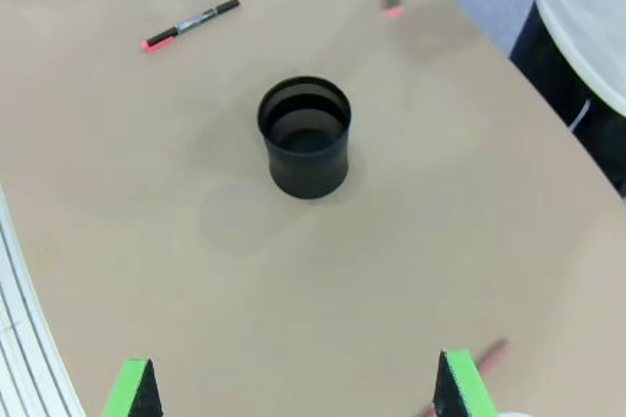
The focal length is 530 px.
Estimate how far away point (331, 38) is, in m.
0.600
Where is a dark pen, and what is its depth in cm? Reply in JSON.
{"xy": [162, 39], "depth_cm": 61.3}
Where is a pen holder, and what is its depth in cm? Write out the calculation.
Location: (306, 113)
Opposite edges: (305, 77), (305, 198)
Apparent span = 198 - 77 = 121 px
Real span ≈ 12.0 cm
Depth = focal length · real span / apparent span = 530 · 12.0 / 121 = 52.6 cm
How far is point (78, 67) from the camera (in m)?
0.619
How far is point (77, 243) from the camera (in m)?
0.534
